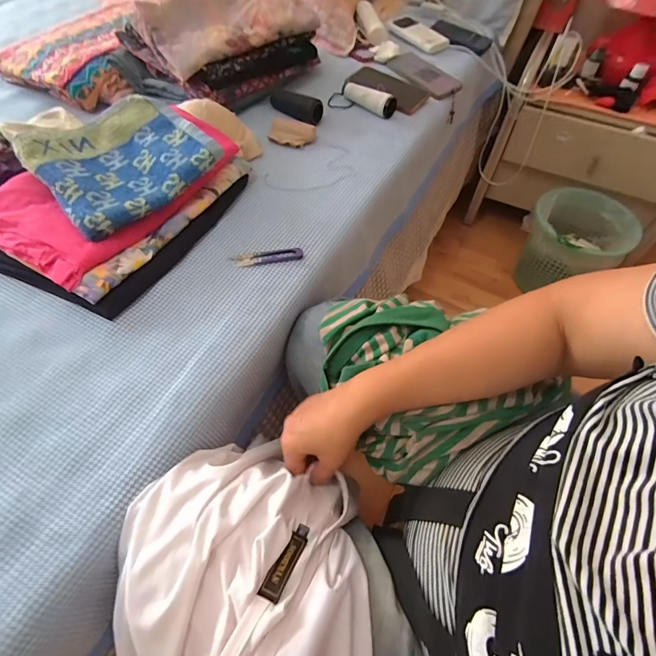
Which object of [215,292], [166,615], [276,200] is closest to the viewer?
[166,615]

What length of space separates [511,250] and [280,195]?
0.874 metres

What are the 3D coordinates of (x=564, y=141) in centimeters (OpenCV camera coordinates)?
(60.8, -47.9, 98.6)

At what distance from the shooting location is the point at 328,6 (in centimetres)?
84.8

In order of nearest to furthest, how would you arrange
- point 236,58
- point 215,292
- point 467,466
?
point 467,466 → point 215,292 → point 236,58

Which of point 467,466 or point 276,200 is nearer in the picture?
point 467,466

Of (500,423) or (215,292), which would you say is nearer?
(500,423)

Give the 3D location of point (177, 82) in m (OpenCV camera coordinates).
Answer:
(-0.257, -0.419, 0.655)

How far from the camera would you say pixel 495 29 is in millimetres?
971

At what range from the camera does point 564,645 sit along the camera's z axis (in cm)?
18.6

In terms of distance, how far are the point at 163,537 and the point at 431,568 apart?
234 millimetres

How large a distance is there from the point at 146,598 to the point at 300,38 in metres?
0.876

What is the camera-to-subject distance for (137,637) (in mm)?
316

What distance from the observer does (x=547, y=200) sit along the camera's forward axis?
3.416 feet

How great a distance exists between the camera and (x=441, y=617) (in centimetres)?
30.2

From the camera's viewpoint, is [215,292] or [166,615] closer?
[166,615]

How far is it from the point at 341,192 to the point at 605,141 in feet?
2.558

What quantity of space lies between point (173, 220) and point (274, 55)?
42.1 centimetres

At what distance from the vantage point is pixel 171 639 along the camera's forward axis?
31.6 cm

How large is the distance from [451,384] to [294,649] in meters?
0.247

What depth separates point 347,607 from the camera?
314mm

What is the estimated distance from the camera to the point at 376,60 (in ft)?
2.774

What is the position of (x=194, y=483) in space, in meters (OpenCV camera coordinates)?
(-0.127, 0.148, 0.365)
